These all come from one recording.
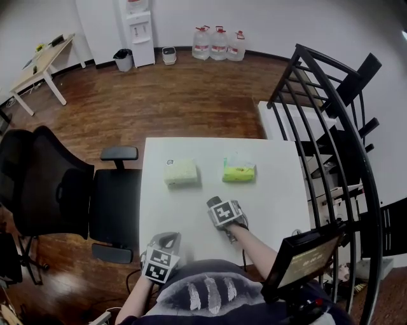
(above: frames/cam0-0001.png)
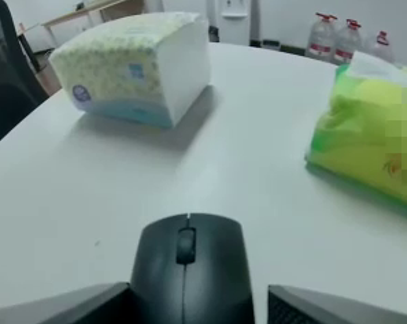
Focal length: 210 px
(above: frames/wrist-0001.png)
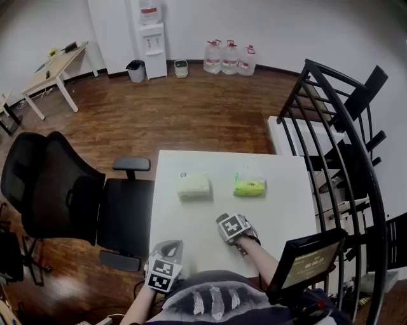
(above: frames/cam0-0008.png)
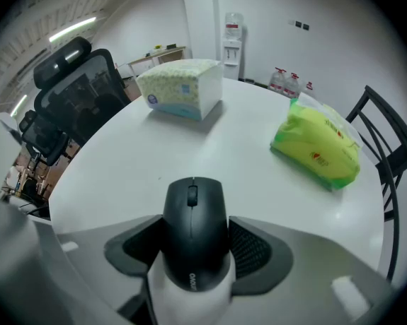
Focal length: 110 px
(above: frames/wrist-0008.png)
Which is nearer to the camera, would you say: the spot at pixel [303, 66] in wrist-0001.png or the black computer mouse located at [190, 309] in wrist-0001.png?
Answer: The black computer mouse located at [190, 309] in wrist-0001.png.
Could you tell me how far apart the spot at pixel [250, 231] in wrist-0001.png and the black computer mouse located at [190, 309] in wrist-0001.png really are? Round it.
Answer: 2 in.
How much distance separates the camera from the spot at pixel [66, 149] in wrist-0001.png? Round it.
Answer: 8 in.
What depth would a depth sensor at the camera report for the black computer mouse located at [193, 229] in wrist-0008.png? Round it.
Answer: 3 in.
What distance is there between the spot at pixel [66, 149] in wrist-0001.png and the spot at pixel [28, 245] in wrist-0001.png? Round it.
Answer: 4 in.
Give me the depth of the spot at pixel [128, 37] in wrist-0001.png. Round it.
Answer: 6 in.
